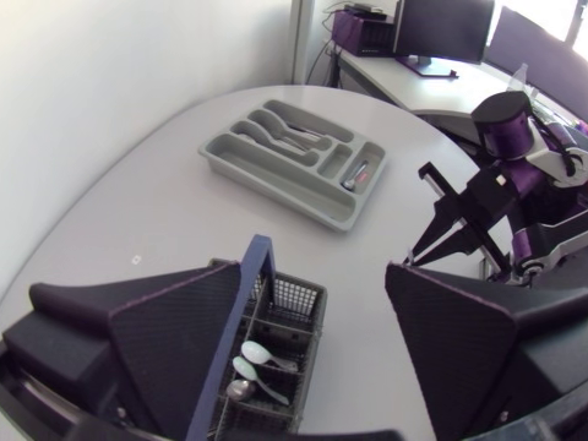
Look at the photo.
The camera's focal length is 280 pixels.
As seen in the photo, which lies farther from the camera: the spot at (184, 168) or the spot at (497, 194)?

The spot at (184, 168)

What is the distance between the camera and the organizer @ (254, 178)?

52.0 centimetres

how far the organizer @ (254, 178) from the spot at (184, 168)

20.2 centimetres

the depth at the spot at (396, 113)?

81.9 centimetres

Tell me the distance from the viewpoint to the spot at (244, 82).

100.9 centimetres

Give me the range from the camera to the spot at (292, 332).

30.8 centimetres

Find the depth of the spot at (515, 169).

22.6 centimetres

